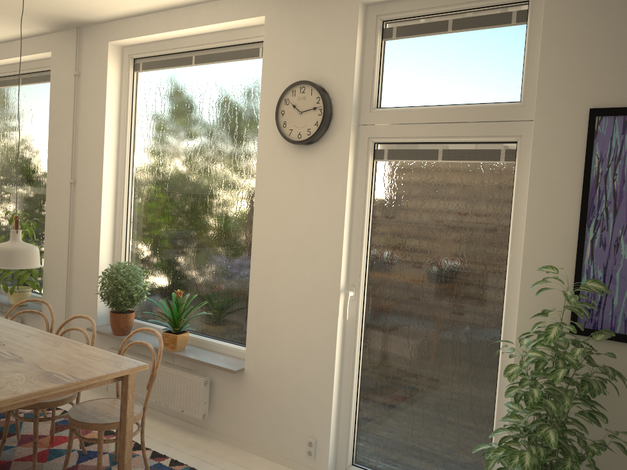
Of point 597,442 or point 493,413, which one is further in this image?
point 493,413

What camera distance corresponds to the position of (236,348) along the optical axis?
3.88 m

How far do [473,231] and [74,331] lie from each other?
134 inches

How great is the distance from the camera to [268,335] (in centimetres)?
353

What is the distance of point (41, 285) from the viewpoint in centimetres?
525

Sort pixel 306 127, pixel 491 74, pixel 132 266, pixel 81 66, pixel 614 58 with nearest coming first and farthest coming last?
pixel 614 58, pixel 491 74, pixel 306 127, pixel 132 266, pixel 81 66

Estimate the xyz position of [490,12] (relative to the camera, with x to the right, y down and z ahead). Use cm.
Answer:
(89, -112, 285)

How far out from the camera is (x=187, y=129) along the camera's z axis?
4.16 metres

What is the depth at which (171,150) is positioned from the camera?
14.0 feet

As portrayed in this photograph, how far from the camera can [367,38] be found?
10.5 feet

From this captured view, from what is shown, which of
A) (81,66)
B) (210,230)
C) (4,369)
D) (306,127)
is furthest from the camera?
(81,66)

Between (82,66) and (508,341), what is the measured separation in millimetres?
3926

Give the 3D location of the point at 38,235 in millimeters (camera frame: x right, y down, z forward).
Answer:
(-2548, 3, 5272)

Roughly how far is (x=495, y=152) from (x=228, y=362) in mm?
2131

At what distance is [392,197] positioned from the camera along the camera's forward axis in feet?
10.4

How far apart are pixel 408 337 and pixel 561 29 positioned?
171 cm

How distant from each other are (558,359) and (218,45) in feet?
9.80

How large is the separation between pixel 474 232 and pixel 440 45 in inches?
39.5

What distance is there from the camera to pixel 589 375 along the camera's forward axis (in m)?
2.30

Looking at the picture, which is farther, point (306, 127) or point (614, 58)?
point (306, 127)

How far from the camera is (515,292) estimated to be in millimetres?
2768

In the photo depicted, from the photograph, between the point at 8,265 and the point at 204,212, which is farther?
the point at 204,212

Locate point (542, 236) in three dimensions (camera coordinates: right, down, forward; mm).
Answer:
(1057, 7, 2617)
